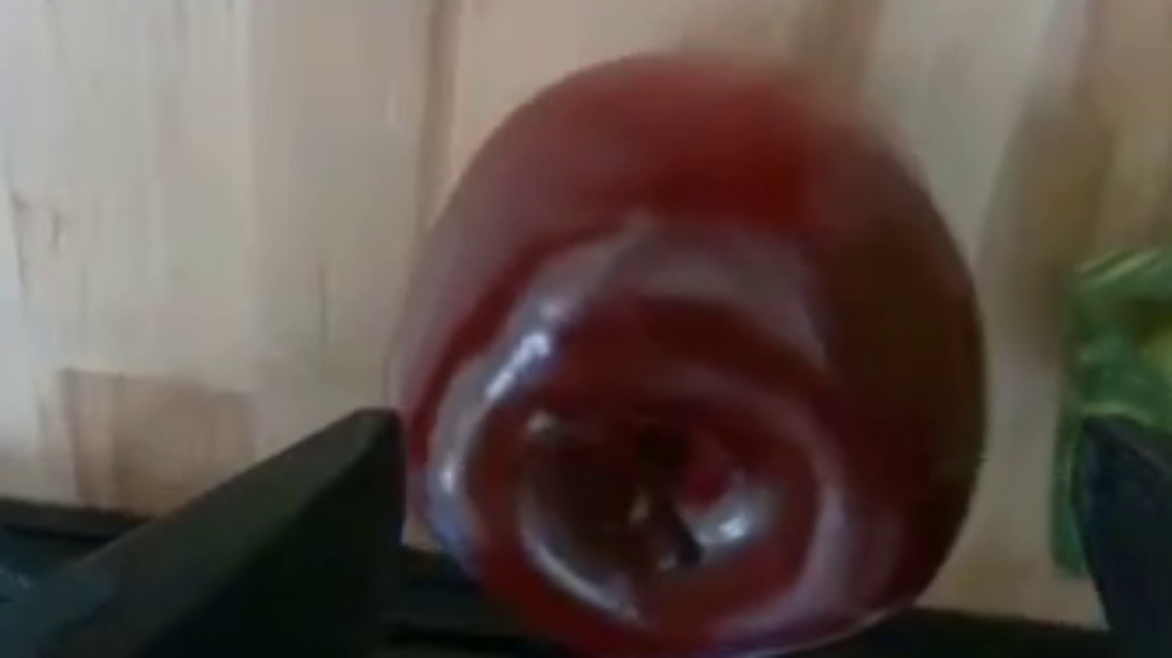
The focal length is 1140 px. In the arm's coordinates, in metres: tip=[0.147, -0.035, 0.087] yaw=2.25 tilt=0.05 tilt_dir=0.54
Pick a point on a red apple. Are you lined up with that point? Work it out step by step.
Red apple: pixel (690, 341)
Spot straight below the gripper: (724, 285)
Gap right in the picture ≈ -0.004 m
Gap up in the picture ≈ -0.007 m
Picture right, in the arm's axes = (cos(yaw), sin(yaw)) = (cos(2.25), sin(2.25)) = (-0.628, 0.778)
Picture up, in the arm's axes = (-sin(yaw), cos(yaw)) = (-0.778, -0.628)
Move = gap right × picture right + gap up × picture up = -0.004 × (-0.628, 0.778) + (-0.007) × (-0.778, -0.628) = (0.008, 0.001) m
Goal = tip + move = (0.147, -0.035) + (0.008, 0.001) = (0.155, -0.034) m
Distance to move = √(0.008² + 0.001²) = 0.008 m
Lined up (within 0.02 m)? 0.008 < 0.02, so yes
